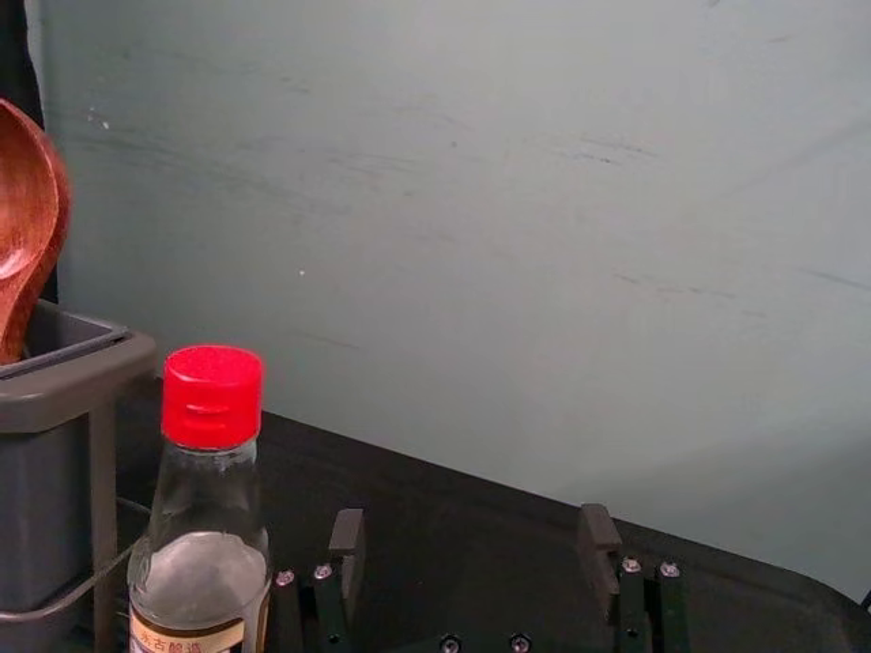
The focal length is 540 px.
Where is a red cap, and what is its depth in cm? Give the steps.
Location: (212, 381)
Endpoints: (212, 346), (212, 448)
Size in pixels = 448 - 346 = 102 px
Real size ~ 3.2 cm
Distance from the camera = focal length * real size / size in pixels = 540 * 3.2 / 102 = 16.9 cm
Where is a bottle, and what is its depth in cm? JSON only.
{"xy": [198, 570], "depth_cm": 17.6}
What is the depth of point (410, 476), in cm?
42.0
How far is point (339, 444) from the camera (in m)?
0.447
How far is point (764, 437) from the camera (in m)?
0.674
